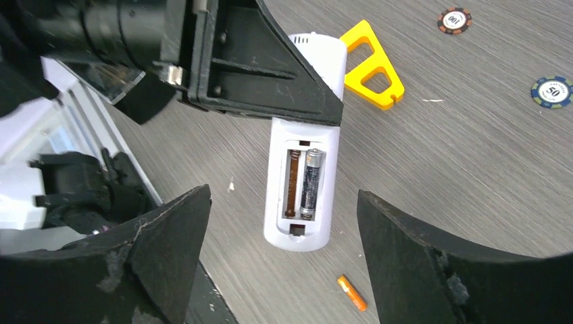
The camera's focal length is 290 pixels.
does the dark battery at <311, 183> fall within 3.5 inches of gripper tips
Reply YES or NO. YES
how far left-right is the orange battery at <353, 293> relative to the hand 3.1 inches to the right
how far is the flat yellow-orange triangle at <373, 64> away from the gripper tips 11.9 inches
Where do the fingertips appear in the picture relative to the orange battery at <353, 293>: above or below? above
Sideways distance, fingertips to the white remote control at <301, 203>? 0.5 inches to the right
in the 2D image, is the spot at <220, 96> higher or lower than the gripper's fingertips higher
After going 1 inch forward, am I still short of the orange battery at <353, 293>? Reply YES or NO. NO
